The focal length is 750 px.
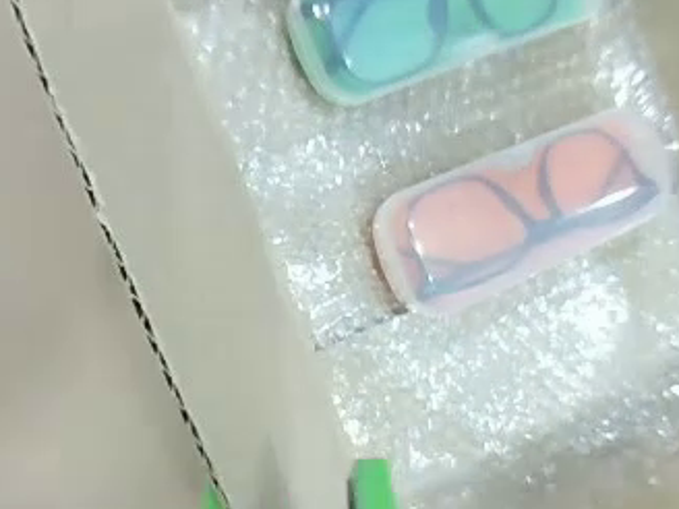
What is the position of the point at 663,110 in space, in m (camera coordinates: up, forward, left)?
(0.082, 0.389, -0.181)

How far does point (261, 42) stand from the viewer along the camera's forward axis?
0.340 m

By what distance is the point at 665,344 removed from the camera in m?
0.407

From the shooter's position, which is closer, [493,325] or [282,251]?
[282,251]

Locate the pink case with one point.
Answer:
(526,212)

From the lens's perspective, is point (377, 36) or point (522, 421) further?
point (522, 421)

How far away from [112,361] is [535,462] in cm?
22.6

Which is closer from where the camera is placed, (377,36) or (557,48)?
(377,36)

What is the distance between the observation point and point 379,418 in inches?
14.32

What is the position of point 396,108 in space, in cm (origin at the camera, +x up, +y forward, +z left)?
(7.1, 36.0, -2.8)

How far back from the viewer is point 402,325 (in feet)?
1.197

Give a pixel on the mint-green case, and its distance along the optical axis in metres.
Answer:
(446, 3), 0.339 metres

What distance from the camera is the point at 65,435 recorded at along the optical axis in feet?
1.050

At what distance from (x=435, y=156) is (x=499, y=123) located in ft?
0.133

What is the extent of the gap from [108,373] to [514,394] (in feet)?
0.678

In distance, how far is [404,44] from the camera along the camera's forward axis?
336 mm

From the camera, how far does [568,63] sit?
387 mm

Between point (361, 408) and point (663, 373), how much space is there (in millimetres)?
185

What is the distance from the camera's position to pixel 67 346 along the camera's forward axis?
0.320 m
